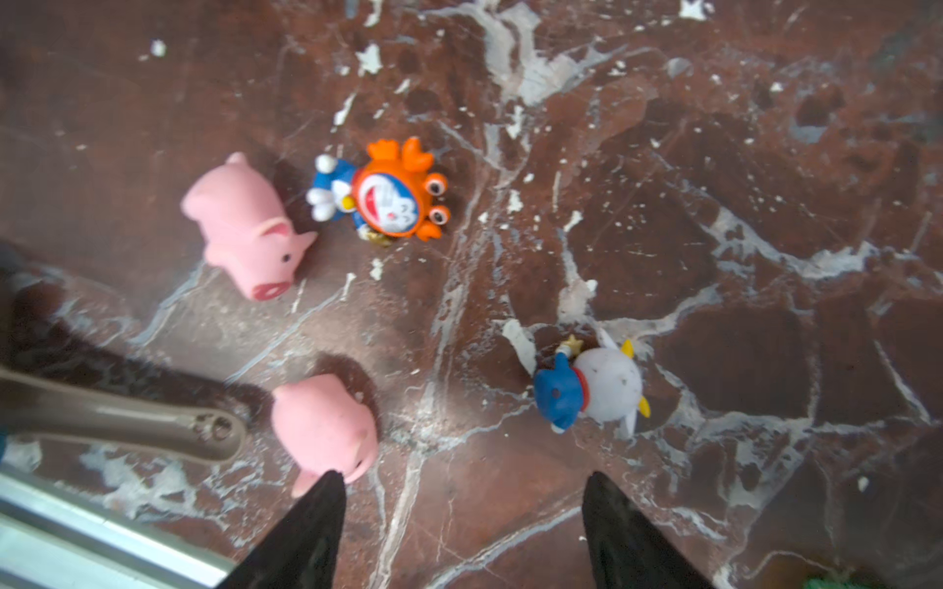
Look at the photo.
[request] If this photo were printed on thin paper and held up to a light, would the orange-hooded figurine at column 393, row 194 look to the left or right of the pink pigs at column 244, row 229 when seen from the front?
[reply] right
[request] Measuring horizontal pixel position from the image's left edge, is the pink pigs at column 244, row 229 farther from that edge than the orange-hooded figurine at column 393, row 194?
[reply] no
